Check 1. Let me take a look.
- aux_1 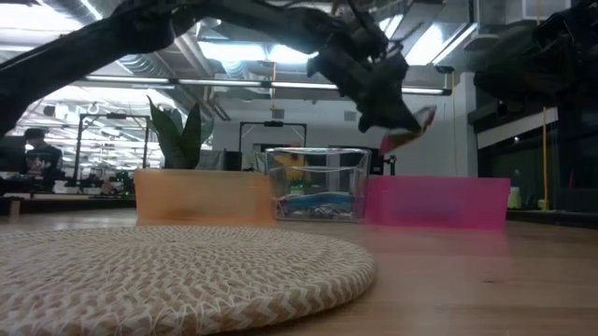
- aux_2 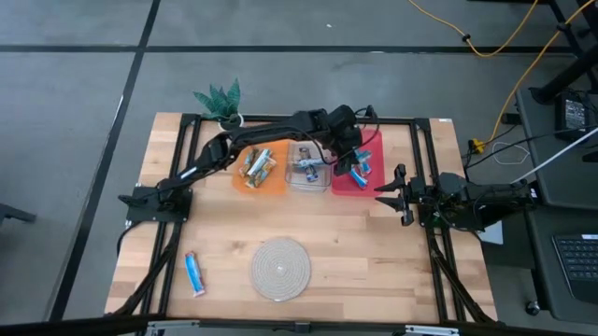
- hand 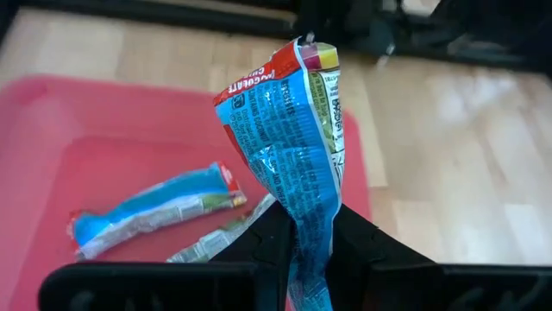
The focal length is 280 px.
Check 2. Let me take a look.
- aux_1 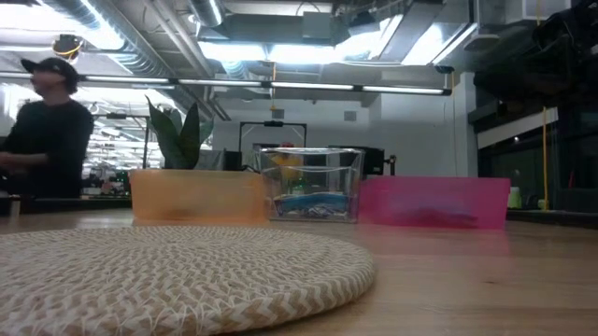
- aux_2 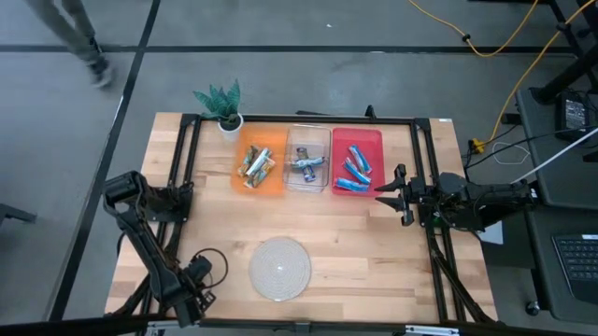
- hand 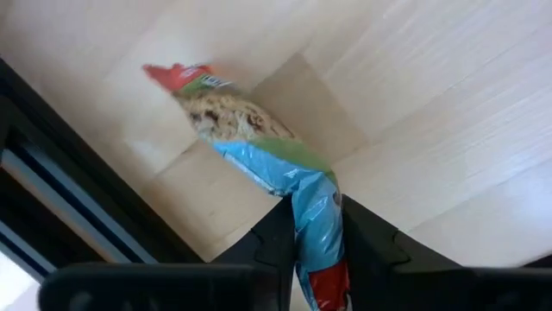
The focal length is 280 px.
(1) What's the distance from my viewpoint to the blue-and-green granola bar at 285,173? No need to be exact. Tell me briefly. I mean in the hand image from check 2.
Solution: Roughly 9 cm.
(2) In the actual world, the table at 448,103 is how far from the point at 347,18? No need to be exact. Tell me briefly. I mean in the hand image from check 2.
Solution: Around 6 cm, point to point.
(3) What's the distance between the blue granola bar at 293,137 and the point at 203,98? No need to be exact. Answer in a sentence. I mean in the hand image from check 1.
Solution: It comes to 17 cm.
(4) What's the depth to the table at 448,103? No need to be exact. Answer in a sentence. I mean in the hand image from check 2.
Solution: It's 12 cm away.
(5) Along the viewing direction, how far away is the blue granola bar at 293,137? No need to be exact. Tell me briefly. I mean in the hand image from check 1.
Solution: 8 cm.
